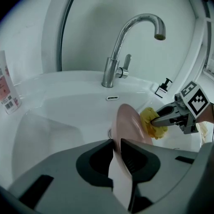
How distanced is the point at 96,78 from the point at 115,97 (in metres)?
0.113

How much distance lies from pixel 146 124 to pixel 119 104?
133mm

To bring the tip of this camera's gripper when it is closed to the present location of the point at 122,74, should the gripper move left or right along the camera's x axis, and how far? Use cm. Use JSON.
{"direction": "right", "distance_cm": 3.8}

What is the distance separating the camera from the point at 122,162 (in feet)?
0.288

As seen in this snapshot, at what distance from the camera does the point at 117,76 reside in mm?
235

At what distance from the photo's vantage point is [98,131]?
0.817ft

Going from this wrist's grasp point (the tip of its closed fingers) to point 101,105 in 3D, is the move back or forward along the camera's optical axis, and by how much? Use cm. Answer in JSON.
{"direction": "forward", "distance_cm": 12.6}

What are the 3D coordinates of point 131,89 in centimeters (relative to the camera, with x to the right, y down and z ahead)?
(11.8, -8.4, 28.1)

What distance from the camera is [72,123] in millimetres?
223

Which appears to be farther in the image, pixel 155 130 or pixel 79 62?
pixel 79 62

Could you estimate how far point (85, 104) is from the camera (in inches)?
8.21

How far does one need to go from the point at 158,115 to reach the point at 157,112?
11mm

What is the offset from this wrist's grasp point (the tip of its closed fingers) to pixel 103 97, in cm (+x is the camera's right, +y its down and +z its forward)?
(-3.5, -8.7, 11.4)

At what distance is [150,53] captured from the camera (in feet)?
1.162

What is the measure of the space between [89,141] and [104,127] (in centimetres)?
8.8

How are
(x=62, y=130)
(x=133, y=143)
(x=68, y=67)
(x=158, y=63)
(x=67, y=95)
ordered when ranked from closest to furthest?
(x=133, y=143)
(x=67, y=95)
(x=62, y=130)
(x=68, y=67)
(x=158, y=63)

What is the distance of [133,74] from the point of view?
0.438 m

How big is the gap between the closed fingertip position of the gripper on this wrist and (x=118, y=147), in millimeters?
20

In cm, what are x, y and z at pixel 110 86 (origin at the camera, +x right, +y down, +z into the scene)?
(1.3, -7.9, 24.6)

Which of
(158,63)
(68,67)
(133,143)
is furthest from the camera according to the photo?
(158,63)

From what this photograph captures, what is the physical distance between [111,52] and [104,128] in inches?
16.83

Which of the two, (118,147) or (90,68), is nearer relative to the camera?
(118,147)

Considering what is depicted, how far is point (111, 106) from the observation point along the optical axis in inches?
9.99

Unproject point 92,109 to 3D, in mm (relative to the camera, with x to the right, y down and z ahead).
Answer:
(-54, 10, 228)

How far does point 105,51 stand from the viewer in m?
0.306

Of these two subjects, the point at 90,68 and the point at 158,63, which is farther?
the point at 158,63

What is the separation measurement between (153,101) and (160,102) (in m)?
0.048
